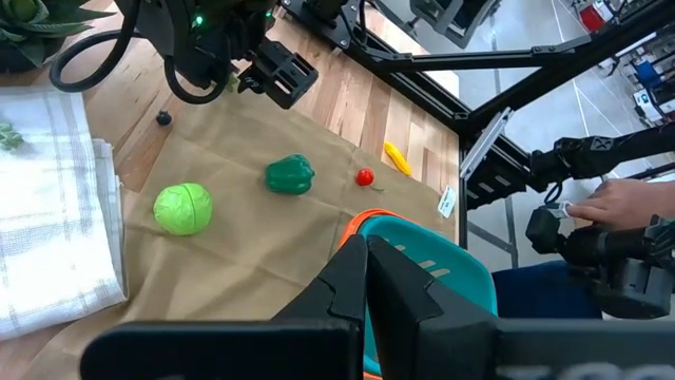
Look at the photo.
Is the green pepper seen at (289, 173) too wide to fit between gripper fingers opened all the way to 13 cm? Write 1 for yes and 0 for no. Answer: 0
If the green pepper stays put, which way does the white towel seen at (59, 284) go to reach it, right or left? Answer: right
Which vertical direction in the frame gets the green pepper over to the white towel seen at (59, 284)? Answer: down
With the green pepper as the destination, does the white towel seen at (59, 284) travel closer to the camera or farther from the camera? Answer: farther
